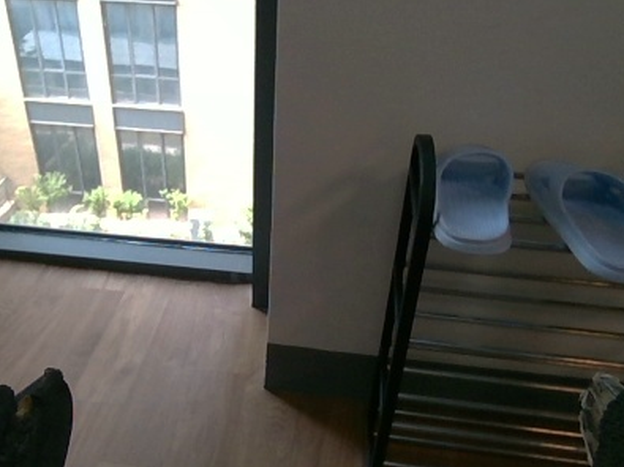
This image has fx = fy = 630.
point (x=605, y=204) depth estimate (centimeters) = 73.3
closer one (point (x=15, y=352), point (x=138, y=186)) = point (x=15, y=352)
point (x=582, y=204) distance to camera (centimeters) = 73.4
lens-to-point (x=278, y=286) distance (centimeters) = 97.2
